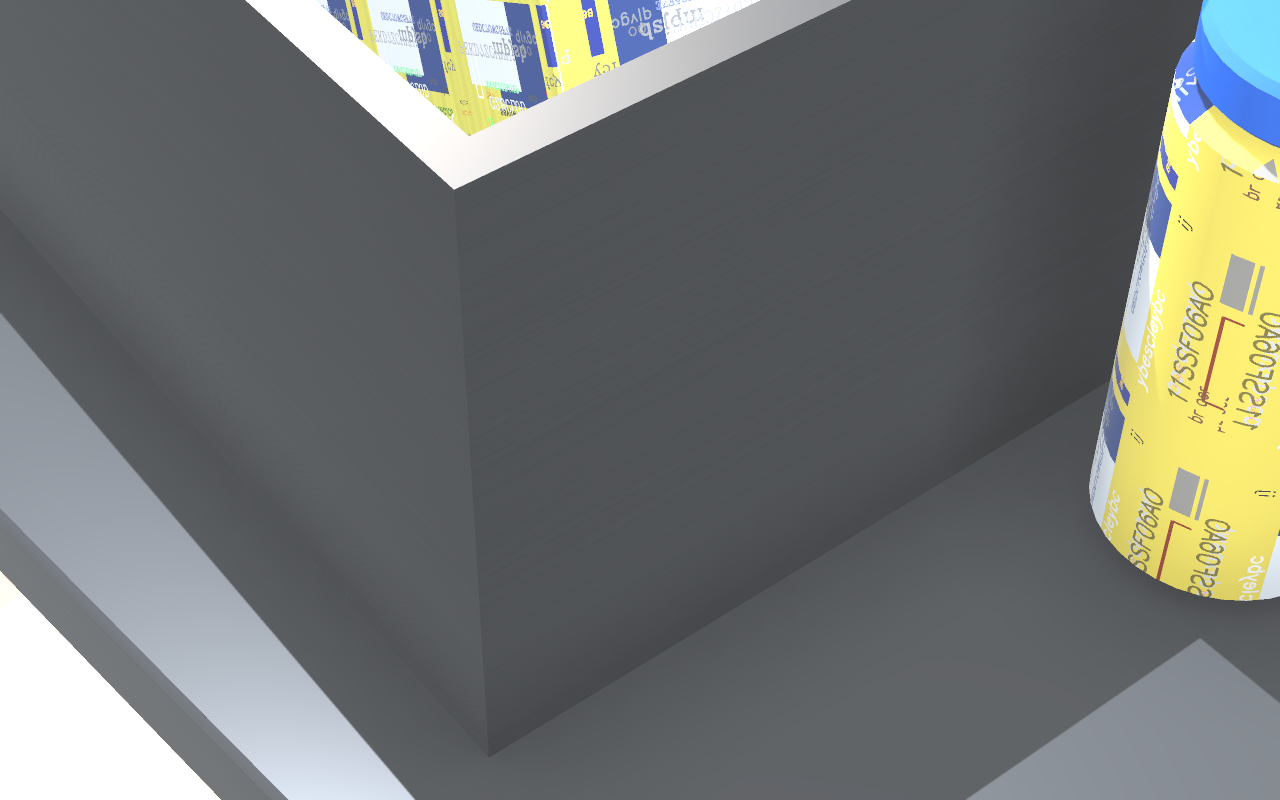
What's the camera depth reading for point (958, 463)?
607mm.
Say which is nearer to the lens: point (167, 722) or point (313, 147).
Point (313, 147).
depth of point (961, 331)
569mm.
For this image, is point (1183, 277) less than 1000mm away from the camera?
Yes.
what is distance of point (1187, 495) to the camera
554mm.
